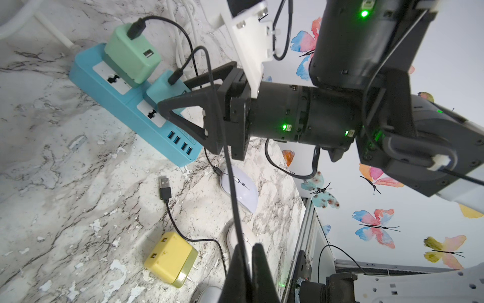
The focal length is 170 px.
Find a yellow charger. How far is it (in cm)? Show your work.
Pixel: (170, 261)
Endpoints: (155, 246), (189, 270)
Apparent span = sqrt((189 - 155)^2 + (270 - 246)^2) = 42 px
Actual span ≈ 4.9 cm
Distance from the camera = focal length * actual span / apparent span = 170 * 4.9 / 42 = 19.8 cm
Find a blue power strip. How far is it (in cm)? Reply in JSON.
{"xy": [130, 103], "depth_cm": 19.6}
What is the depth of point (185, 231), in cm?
24.2
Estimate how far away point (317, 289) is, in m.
0.382
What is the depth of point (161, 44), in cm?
28.8
